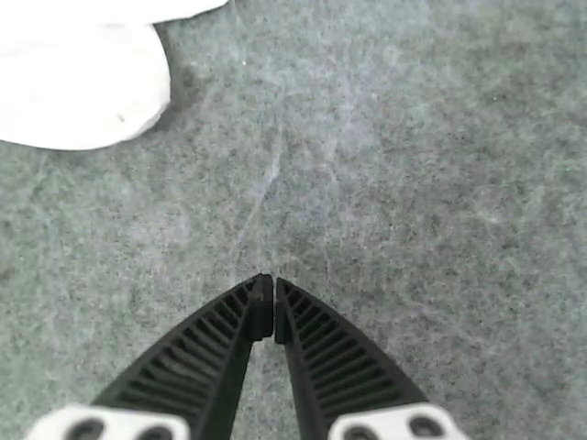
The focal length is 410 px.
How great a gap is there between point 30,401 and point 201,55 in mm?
133

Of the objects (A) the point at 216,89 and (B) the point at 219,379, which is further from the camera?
(A) the point at 216,89

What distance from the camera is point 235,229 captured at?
0.141m

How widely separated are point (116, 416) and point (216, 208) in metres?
0.081

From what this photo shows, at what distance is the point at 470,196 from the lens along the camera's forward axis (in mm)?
138

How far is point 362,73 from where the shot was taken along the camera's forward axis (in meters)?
0.144

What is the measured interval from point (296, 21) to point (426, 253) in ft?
0.305

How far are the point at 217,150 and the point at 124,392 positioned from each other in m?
0.086

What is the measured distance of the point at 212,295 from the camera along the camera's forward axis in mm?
140

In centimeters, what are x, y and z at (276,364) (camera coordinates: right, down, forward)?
(-0.9, 4.7, 13.6)

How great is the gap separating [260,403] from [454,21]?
145mm

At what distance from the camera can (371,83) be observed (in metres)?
0.144

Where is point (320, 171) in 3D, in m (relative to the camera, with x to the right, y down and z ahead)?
(0.006, -0.017, 0.142)

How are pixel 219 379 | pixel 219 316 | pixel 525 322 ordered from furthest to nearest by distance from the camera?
pixel 525 322 > pixel 219 316 > pixel 219 379

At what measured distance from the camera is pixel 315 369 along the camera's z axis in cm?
9.1

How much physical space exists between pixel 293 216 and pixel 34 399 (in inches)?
4.22

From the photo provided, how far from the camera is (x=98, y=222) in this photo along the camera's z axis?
144 mm

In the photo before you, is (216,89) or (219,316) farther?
(216,89)

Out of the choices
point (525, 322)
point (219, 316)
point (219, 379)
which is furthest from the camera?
point (525, 322)

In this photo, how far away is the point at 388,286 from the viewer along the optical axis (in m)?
0.136

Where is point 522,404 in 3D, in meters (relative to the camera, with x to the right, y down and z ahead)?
(0.069, 0.058, 0.131)

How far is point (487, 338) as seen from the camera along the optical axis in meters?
0.133
